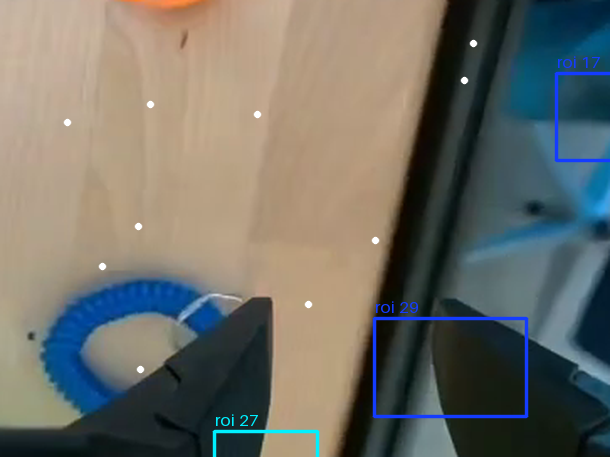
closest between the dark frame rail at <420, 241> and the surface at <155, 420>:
The surface at <155, 420>
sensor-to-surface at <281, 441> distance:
0.186 m
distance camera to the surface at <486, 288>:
0.203 m
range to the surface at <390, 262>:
0.184 m
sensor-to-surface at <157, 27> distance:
0.141 m
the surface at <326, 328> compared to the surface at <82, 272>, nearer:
The surface at <82, 272>
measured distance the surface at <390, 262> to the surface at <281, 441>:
0.071 m
